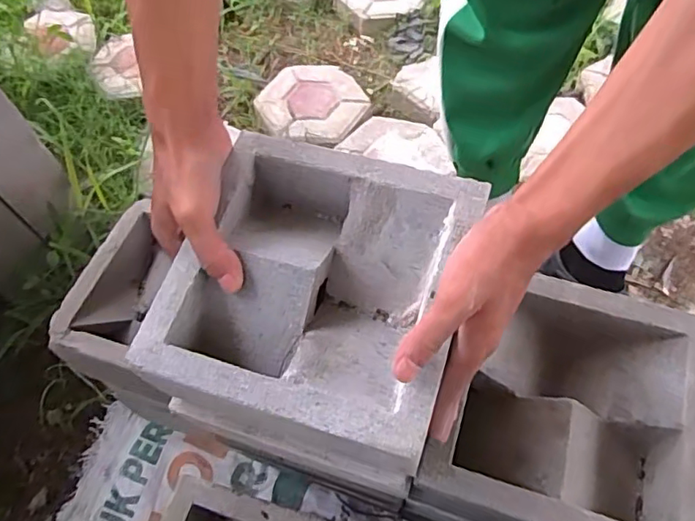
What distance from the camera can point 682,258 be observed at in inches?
35.35

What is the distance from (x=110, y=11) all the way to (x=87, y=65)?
16.2cm

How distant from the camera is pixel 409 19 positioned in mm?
1185

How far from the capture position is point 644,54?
0.281 m

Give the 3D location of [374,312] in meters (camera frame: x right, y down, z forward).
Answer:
(0.021, 0.040, 0.430)

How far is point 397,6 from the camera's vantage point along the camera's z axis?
1196mm

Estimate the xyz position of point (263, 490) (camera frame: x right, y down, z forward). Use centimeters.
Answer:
(-11.5, 31.5, 76.6)

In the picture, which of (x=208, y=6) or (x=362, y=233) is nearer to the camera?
(x=208, y=6)

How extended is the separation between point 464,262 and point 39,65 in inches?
41.39

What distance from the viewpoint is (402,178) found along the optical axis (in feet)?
1.343

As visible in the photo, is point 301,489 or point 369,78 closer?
point 301,489

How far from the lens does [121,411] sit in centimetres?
80.5

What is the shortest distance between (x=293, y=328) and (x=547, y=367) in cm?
23.1

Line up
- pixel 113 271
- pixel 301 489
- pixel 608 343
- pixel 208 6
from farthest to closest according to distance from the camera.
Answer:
pixel 301 489
pixel 113 271
pixel 608 343
pixel 208 6

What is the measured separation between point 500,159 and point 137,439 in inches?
24.61

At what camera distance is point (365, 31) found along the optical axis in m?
1.204

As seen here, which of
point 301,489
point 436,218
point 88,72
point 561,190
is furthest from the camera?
point 88,72

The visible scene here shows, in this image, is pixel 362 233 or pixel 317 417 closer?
pixel 317 417

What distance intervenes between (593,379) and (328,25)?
39.25 inches

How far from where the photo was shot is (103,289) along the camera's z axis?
2.013ft

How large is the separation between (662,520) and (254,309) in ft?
1.091

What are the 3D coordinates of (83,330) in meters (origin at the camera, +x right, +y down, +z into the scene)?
(-0.278, 0.073, 0.588)

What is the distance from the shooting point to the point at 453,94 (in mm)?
659
